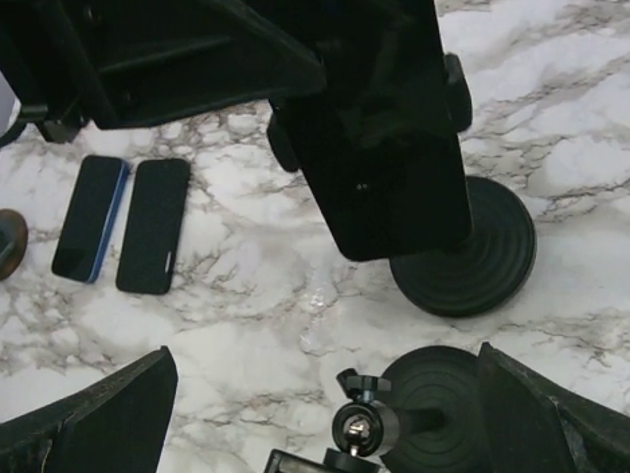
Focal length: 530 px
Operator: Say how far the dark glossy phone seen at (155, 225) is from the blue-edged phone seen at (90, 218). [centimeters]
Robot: 9.4
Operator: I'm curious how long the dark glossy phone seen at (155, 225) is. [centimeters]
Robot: 14.8
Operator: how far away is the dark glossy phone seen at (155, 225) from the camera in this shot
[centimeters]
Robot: 55.6
